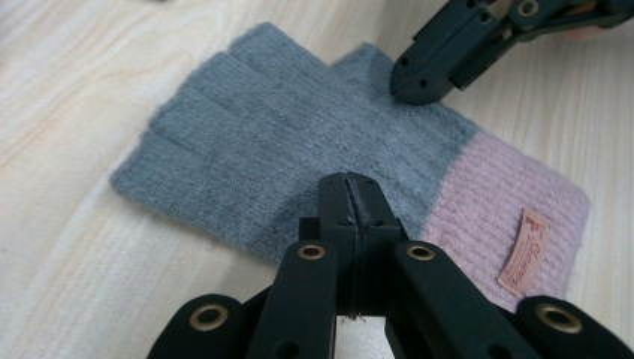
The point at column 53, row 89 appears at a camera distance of 0.121 meters.
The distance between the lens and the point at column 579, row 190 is 0.148 meters.
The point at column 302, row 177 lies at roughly 0.118 meters from the camera.
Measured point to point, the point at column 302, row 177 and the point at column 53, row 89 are 0.100 meters apart.
